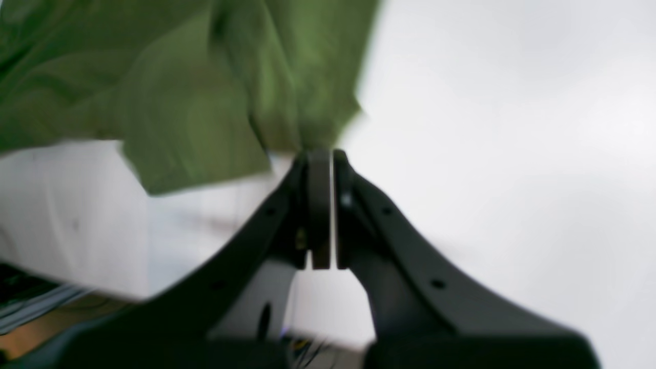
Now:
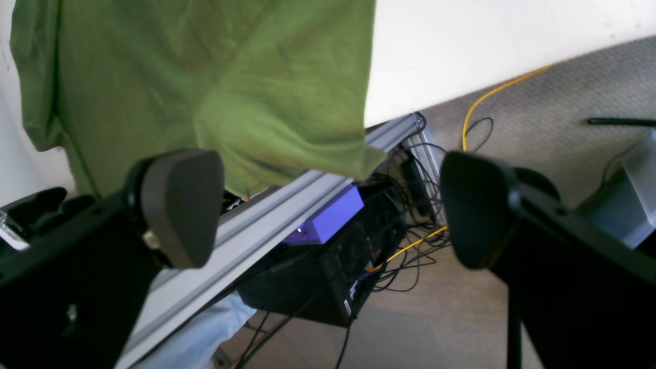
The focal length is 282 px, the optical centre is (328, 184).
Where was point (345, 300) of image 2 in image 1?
out of view
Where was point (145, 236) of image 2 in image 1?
on the gripper
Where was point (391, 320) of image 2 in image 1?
out of view
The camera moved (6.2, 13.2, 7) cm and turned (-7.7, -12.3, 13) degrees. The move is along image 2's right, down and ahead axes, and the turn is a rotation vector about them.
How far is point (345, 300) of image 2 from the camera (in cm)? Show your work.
Same point in image 1: out of view, so can't triangulate
Estimated depth ≈ 71.4 cm
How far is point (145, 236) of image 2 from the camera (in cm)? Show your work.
Same point in image 1: it moves with the camera, so can't triangulate
Estimated depth ≈ 6.5 cm
